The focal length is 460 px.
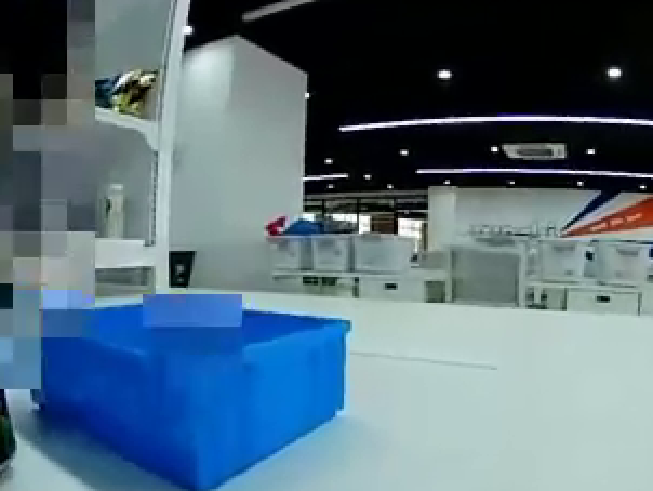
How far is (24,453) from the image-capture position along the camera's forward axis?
8.89 inches

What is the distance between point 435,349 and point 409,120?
500.5cm

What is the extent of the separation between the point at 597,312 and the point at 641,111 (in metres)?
3.533

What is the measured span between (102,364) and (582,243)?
2.342 m

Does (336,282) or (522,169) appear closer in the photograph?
(336,282)

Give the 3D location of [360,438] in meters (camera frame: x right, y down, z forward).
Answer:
(0.022, 0.131, 0.291)

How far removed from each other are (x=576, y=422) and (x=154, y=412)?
0.300m

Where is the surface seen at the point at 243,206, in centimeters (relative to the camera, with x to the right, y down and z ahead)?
(-57.7, -27.7, 314.7)

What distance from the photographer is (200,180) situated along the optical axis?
3027 millimetres

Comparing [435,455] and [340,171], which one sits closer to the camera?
[435,455]

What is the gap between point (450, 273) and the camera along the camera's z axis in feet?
7.946

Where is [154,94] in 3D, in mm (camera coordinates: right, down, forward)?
(-552, -501, 1352)

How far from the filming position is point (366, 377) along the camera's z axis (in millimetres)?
442

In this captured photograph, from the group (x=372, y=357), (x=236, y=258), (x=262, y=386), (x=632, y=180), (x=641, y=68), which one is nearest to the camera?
(x=262, y=386)

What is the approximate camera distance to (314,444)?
280 mm

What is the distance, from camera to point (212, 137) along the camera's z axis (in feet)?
9.949

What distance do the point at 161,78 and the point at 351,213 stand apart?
4.519m

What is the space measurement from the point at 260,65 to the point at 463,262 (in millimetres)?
2208

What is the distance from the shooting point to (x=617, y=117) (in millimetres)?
4239

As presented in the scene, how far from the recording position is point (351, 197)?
19.217 ft

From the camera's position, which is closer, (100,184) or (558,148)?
(100,184)

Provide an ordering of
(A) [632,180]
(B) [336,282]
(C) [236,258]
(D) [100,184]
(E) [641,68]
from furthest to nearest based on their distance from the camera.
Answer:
(A) [632,180] → (E) [641,68] → (B) [336,282] → (C) [236,258] → (D) [100,184]

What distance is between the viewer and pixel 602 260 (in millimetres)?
2066
